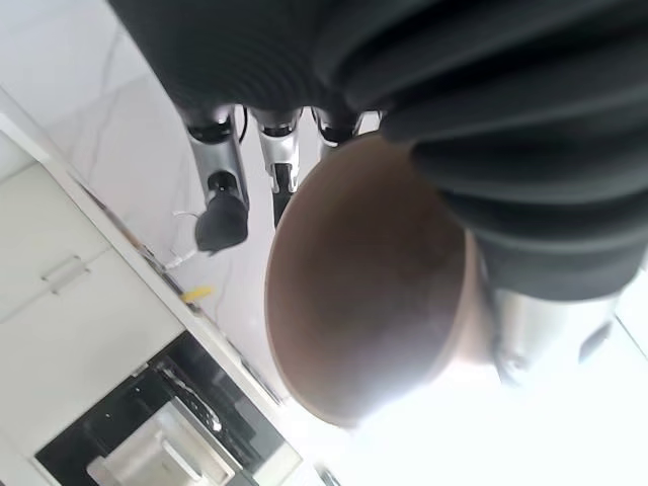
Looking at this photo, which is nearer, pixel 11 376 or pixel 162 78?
pixel 162 78

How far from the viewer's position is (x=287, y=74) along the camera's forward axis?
6.9cm

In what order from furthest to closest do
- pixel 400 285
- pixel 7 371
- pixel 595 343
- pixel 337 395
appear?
pixel 7 371, pixel 400 285, pixel 337 395, pixel 595 343

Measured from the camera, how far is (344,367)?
0.395 ft

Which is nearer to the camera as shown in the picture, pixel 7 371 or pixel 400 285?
pixel 400 285

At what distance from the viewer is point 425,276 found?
140 mm

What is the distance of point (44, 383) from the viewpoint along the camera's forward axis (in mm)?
1106

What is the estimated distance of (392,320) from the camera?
138 millimetres

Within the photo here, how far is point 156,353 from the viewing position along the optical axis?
1.208m

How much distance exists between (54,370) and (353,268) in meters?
1.437

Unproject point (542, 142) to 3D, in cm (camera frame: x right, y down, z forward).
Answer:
(3.5, -2.0, 5.2)

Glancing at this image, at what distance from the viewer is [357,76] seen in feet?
0.201

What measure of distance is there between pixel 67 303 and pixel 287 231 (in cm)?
140.5

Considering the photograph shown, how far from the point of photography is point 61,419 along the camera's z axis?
3.619 ft

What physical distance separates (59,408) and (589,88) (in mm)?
1545

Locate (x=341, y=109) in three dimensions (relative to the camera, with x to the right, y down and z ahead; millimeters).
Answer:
(3, -47, 98)

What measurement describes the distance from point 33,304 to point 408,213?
58.60 inches
